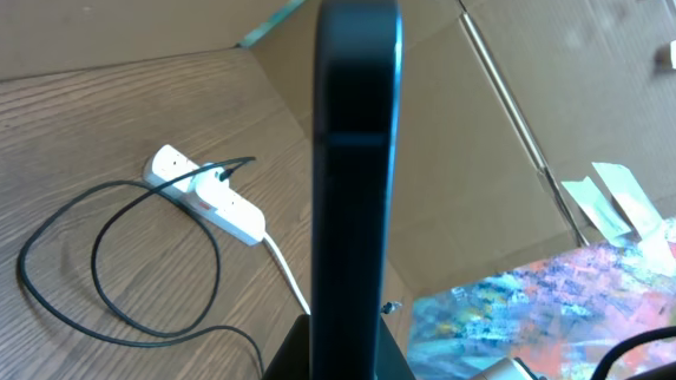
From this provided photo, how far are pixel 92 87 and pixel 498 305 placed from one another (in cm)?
105.6

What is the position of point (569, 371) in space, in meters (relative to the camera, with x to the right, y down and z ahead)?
(0.651, 0.510, 1.084)

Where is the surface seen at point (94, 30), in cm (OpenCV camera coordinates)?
(-29.1, -19.2, 44.8)

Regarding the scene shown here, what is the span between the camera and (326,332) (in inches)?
2.30

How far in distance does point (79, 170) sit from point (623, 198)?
1.02 m

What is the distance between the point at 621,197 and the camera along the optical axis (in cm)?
85.8

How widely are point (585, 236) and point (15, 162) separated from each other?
41.94 inches

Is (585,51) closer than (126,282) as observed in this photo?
No

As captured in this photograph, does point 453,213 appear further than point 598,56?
Yes

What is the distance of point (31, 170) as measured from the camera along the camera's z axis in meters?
0.39

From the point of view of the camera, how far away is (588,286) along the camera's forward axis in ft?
3.21

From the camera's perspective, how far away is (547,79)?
80.7 centimetres

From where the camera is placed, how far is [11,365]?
0.31 meters

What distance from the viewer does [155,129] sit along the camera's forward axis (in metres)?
0.56

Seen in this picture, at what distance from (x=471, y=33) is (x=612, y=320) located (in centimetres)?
80.9

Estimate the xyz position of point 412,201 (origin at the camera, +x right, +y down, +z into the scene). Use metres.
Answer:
(0.187, 0.029, 0.980)

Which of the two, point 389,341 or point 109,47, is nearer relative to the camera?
point 389,341

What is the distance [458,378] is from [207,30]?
1.18 metres

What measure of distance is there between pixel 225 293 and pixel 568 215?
0.79 metres

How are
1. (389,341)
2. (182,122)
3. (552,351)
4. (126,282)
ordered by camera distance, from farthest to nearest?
(552,351) → (182,122) → (126,282) → (389,341)

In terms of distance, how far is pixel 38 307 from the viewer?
1.122 feet

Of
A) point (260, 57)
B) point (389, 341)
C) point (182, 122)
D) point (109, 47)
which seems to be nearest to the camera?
point (389, 341)

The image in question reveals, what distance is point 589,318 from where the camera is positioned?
1.01m
